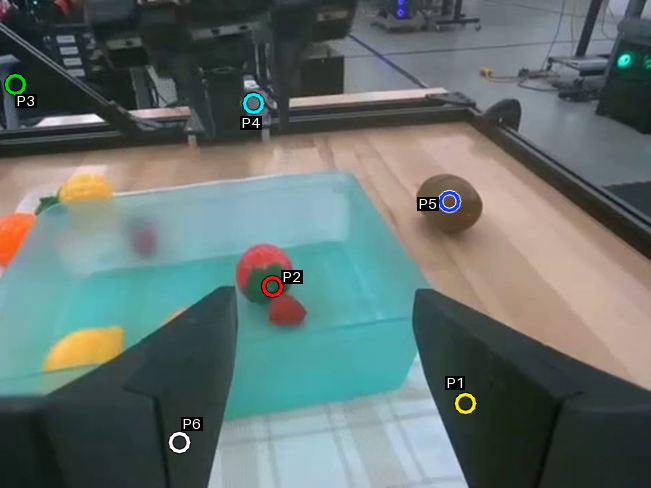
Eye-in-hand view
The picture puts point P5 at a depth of 41 centimeters.
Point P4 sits 67 centimeters from the camera.
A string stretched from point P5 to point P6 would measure 38 centimeters.
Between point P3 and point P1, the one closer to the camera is point P1.
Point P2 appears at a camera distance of 31 centimeters.
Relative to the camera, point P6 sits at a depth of 7 centimeters.
